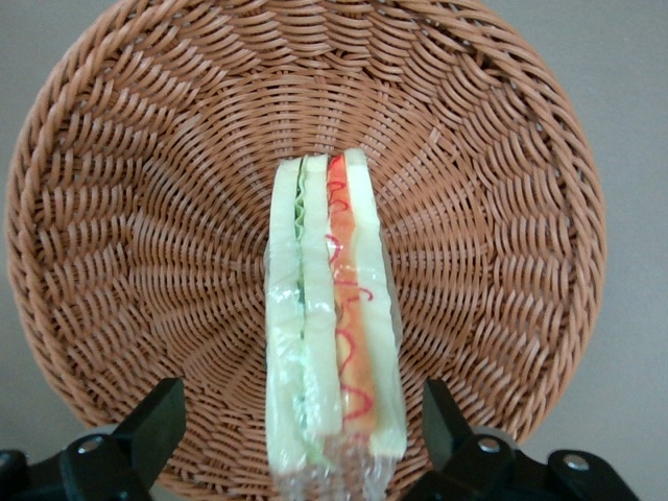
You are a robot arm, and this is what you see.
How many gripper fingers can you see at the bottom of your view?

There are two gripper fingers in view.

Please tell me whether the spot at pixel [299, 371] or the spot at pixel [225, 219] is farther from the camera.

spot at pixel [225, 219]

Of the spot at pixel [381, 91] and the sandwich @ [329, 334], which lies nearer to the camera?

sandwich @ [329, 334]

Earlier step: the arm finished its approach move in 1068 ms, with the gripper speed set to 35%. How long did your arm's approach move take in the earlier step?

The approach move took 1068 ms.

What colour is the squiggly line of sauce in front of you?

The squiggly line of sauce is red.

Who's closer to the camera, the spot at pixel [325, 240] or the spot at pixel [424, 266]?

spot at pixel [325, 240]

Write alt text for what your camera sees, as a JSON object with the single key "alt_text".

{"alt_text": "A plastic-wrapped sandwich lying in a round brown wicker basket, with two black gripper fingers at the bottom edge."}

